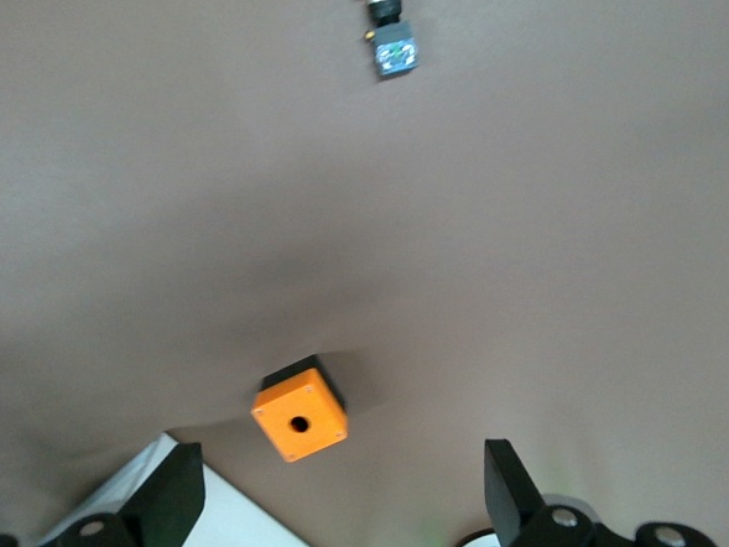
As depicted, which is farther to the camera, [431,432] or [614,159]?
[431,432]

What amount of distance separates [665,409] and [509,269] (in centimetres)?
28.8

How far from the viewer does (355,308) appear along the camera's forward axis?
1.737 feet

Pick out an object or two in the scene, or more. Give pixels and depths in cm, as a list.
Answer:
- yellow-orange-capped button (389, 26): 40.8 cm

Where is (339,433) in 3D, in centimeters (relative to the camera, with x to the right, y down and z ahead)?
(-2.6, 17.1, 51.2)

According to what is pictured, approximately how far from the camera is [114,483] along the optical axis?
572 millimetres

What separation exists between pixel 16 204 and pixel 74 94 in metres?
0.129

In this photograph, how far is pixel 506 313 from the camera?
1.756 ft

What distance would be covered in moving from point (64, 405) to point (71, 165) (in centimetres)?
28.3

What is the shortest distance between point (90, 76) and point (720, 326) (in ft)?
2.363

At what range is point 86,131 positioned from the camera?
1.509 ft

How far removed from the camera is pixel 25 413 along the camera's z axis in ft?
1.849

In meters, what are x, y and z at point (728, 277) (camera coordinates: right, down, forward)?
(0.411, 0.005, 0.526)

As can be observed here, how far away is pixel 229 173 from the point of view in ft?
1.564

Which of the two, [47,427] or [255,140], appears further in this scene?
[47,427]

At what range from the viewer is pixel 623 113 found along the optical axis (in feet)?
1.520

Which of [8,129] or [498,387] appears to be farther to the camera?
[498,387]

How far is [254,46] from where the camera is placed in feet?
1.434
